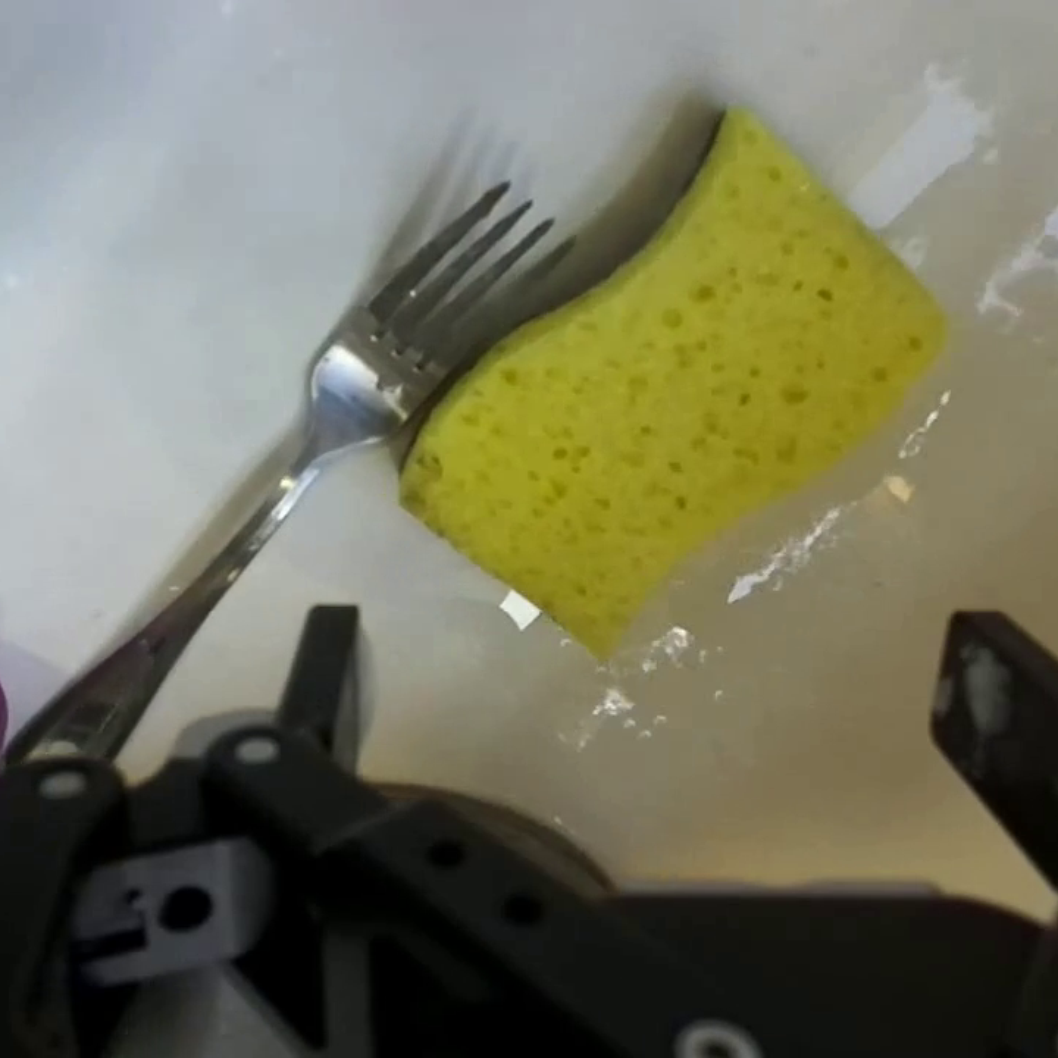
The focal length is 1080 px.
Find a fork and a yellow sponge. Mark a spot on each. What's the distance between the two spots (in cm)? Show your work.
Fork: pixel (397, 350), depth: about 25.5 cm
Yellow sponge: pixel (664, 401), depth: about 24.8 cm
Offset across the image: about 6.3 cm
Depth offset = 25.5 - 24.8 = 0.7 cm
Distance = sqrt(offset across the image^2 + depth offset^2) = sqrt(6.3^2 + 0.7^2) = 6.3 cm
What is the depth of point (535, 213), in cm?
24.7
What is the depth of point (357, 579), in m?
0.28
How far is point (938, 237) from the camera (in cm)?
25.7
